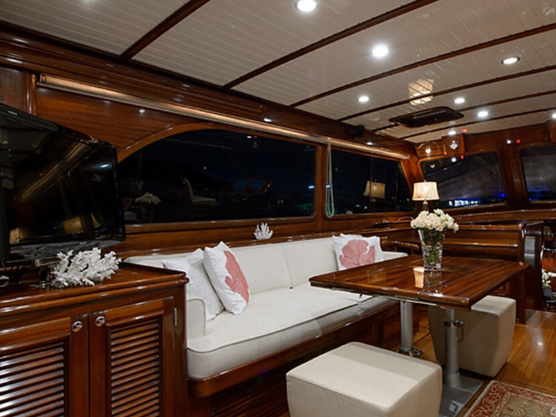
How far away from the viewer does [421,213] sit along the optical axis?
95.6 inches

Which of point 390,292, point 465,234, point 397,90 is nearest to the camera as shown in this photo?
point 390,292

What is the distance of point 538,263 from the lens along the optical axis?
383cm

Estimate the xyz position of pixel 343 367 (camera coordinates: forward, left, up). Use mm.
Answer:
(1707, -316, -745)

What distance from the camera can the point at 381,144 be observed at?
17.9ft

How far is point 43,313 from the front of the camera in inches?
58.5

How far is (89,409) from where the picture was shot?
1572 millimetres

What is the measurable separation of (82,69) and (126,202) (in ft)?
3.19

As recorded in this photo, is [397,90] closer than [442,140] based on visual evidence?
Yes

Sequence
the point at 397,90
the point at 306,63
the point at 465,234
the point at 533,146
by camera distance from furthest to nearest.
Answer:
the point at 533,146 > the point at 465,234 > the point at 397,90 > the point at 306,63

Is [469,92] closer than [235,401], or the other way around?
[235,401]

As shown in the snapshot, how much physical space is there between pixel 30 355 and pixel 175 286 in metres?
0.59

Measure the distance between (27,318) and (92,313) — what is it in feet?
0.70

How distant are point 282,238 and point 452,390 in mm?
1964

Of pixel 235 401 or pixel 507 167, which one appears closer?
pixel 235 401

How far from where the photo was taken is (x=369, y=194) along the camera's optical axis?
565cm

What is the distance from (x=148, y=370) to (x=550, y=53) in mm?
3313

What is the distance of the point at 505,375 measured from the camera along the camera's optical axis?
2509 mm

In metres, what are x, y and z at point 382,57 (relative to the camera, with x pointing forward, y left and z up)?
(2.67, -0.79, 1.13)

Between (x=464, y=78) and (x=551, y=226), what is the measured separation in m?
3.34

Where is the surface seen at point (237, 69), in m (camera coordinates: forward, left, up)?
(3.03, 0.31, 1.12)

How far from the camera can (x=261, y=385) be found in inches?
86.8

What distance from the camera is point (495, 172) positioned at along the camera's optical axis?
5.62 metres
